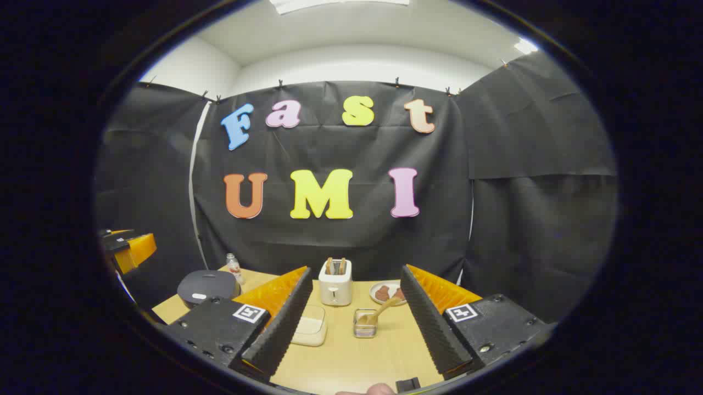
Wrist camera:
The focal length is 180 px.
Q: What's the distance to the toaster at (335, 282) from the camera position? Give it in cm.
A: 58.7 cm
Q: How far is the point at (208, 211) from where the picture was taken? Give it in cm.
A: 78.2 cm
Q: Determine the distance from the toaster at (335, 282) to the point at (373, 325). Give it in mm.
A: 241 mm
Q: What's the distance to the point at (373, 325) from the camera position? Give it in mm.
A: 395 mm
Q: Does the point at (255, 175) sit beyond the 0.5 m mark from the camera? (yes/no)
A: yes
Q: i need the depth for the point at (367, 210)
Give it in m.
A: 0.965 m
